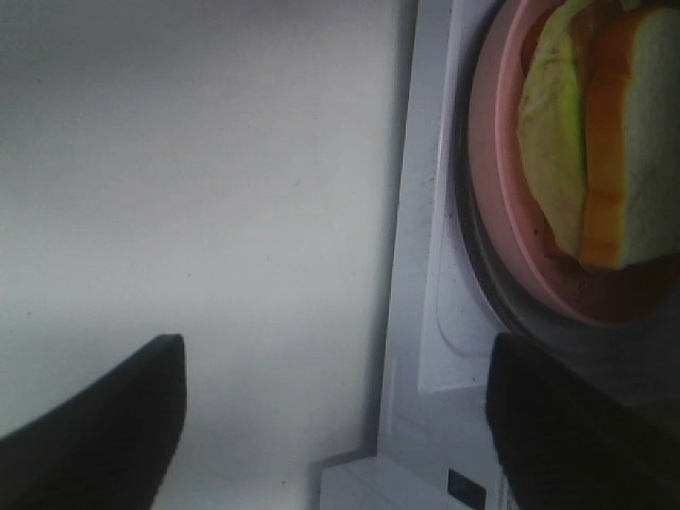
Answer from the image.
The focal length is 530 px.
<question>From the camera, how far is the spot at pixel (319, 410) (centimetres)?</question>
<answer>approximately 29.4 centimetres</answer>
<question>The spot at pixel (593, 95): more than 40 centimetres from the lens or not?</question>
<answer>no</answer>
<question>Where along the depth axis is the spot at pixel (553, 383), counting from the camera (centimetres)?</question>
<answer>approximately 9.5 centimetres</answer>
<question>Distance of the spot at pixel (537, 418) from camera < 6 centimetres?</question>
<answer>no</answer>
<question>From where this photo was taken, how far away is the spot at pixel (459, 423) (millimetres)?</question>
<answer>approximately 248 millimetres</answer>
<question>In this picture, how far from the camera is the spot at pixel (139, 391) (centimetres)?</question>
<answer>approximately 9.2 centimetres</answer>
